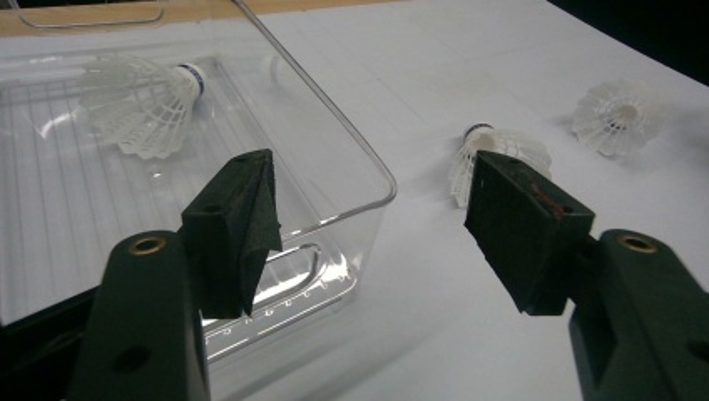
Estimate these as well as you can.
Need depth of point [540, 326] from the camera.
1) 19.7 cm
2) 36.9 cm
1
Please identify which of point [632, 306] and point [554, 102] is nearest the camera.
1) point [554, 102]
2) point [632, 306]
2
Which is closer to the camera if you compare point [433, 218] and point [676, 137]?
1) point [676, 137]
2) point [433, 218]
2
In the actual world, point [163, 117] is how far from point [330, 381]?
1) 20.9 cm
2) 11.0 cm
1
Is point [330, 381] nearer to the point the photo was taken from than point [163, 117]?
1) No
2) Yes
2
How long would a straight line from point [554, 102] to point [433, 218] be?
1) 38.9 cm
2) 22.8 cm
2
